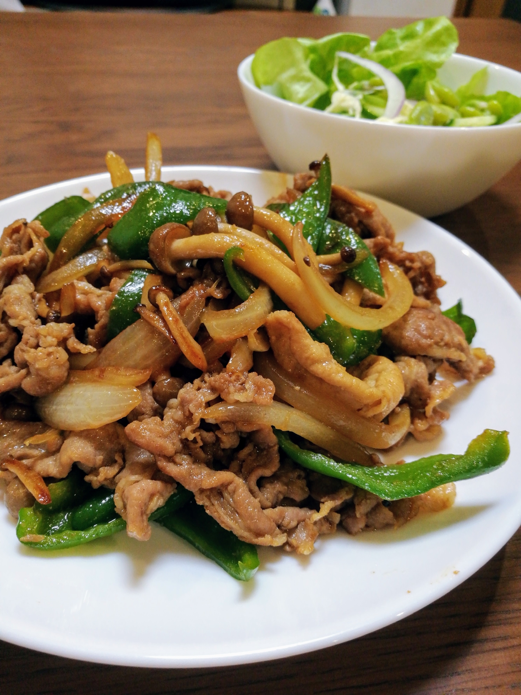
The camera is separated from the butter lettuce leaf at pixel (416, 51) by 40 cm.
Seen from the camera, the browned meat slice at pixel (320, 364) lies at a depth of 20 cm.
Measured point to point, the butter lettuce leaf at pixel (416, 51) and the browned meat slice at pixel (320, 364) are 29 cm apart.
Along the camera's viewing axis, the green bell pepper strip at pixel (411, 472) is 19 cm out.
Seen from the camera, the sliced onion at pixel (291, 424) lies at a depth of 20 cm.
